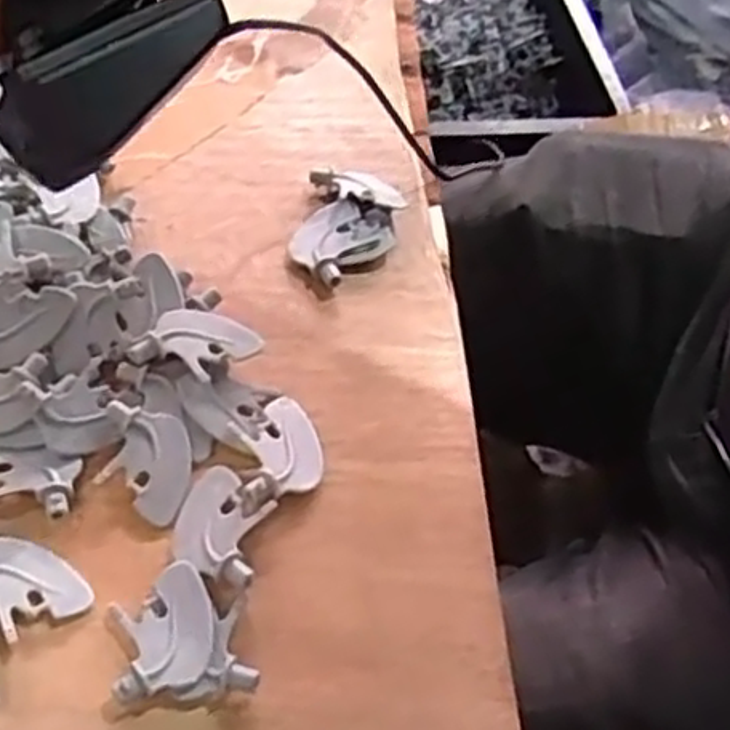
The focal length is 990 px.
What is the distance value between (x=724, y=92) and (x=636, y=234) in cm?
85.4

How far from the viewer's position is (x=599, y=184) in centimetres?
54.3

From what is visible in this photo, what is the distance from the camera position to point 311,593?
34.8cm

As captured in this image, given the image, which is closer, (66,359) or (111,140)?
(111,140)

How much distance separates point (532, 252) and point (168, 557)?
0.282 meters

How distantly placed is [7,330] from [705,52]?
112.9 cm

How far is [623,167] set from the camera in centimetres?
54.8

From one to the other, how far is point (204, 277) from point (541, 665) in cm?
21.7

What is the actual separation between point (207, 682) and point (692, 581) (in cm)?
23.7

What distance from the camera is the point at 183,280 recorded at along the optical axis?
415 mm

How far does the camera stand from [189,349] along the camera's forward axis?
1.268 feet

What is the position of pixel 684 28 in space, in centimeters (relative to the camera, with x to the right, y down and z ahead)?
(40.5, -42.9, 128.5)

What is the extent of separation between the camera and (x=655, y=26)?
4.358ft

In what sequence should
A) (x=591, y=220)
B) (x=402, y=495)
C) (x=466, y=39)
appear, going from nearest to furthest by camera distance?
(x=402, y=495), (x=591, y=220), (x=466, y=39)

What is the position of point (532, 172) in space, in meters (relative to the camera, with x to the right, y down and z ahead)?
(0.093, -0.108, 0.559)

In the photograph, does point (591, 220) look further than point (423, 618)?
Yes

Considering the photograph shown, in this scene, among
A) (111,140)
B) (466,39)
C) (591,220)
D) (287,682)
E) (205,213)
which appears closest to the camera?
(111,140)

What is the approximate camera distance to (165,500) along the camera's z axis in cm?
35.8

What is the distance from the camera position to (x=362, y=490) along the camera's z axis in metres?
0.373

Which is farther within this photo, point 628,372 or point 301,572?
point 628,372

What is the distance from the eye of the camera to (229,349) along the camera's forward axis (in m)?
0.389

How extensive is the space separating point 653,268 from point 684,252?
17mm

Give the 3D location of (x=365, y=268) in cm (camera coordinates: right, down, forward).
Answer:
(0.0, -4.3, 44.0)
